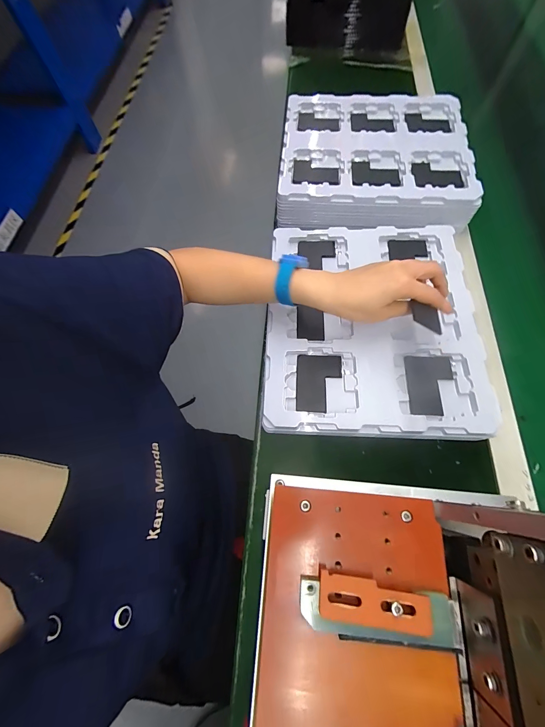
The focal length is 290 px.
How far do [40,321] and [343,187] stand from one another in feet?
1.52

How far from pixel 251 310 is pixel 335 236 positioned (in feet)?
0.70

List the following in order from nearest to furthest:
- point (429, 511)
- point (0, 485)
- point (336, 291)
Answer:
point (0, 485) → point (429, 511) → point (336, 291)

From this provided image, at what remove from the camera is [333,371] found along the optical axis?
14.94 inches

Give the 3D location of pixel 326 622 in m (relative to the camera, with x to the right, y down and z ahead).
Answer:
(0.039, 0.189, 0.212)

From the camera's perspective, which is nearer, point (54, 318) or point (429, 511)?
point (54, 318)

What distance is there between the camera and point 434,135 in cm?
50.1

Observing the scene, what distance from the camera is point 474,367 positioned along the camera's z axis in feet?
1.19

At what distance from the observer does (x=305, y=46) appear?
2.490ft

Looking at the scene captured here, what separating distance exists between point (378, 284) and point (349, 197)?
0.23 metres

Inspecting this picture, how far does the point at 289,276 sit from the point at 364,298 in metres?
0.09

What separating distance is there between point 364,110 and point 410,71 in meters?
0.29

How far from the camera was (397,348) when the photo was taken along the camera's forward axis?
1.247ft

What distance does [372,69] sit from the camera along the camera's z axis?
0.73m

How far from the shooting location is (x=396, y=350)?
0.38 m

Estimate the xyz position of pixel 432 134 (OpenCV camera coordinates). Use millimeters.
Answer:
(279, -398, 503)

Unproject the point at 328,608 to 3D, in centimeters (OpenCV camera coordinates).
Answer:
(4.1, 18.0, 21.3)

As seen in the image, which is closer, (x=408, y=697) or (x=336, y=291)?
(x=408, y=697)

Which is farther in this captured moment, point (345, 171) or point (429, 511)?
point (345, 171)

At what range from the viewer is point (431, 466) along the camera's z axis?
14.23 inches

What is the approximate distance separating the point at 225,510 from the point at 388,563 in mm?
318

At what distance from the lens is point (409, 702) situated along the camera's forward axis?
198mm

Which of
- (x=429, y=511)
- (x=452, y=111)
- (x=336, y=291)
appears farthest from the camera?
(x=452, y=111)
